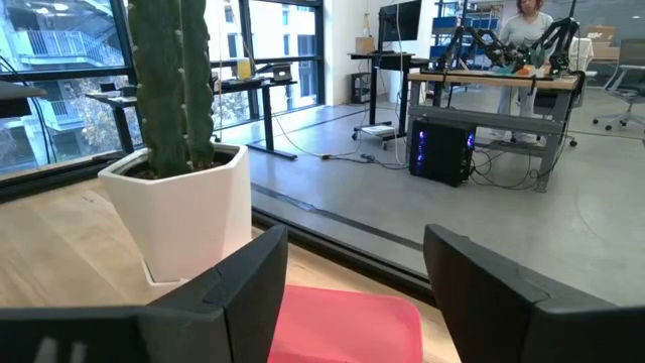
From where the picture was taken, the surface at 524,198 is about 234.9 centimeters away.
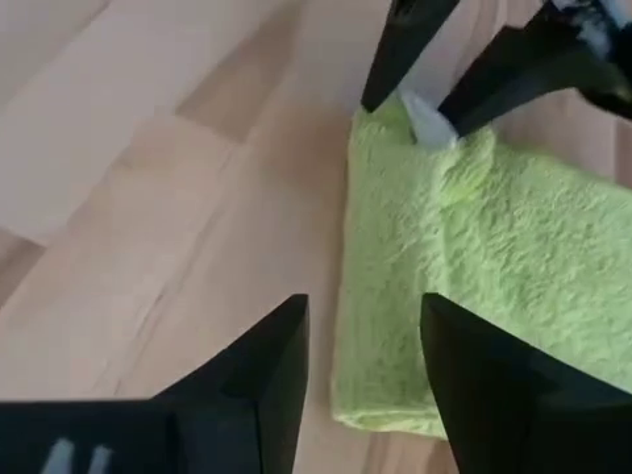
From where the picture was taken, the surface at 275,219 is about 17.2 centimeters away.
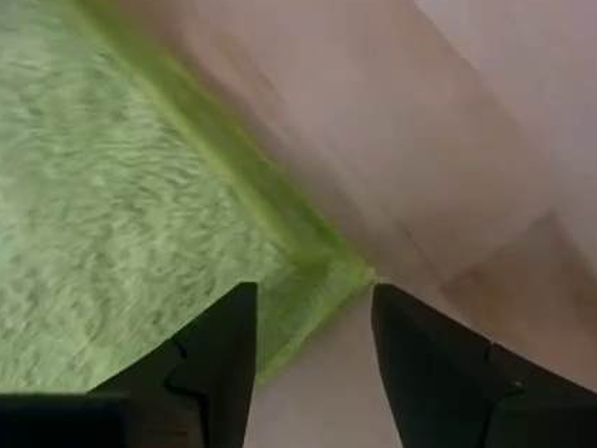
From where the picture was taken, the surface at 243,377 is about 8.3 centimeters away.
